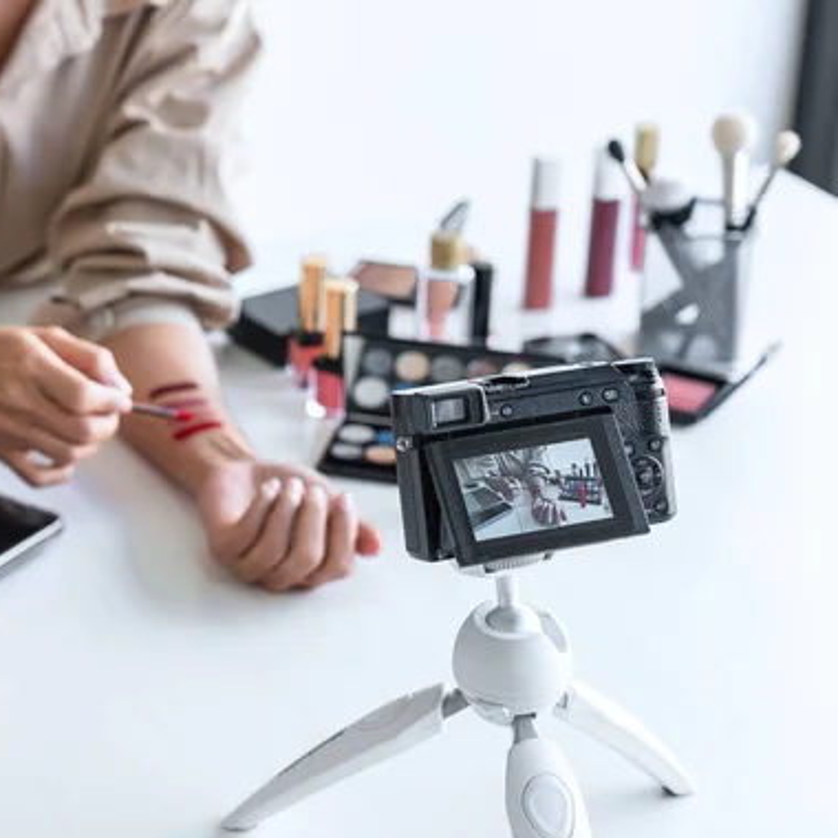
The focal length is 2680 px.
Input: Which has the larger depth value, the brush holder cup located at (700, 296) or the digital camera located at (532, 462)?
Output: The brush holder cup is further away.
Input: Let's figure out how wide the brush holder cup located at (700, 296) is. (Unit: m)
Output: I'd put it at 0.066 m.
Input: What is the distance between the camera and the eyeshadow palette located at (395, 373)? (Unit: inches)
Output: About 61.6 in from the camera.
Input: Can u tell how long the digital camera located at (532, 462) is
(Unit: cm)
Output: Around 11.4 cm, longest side.
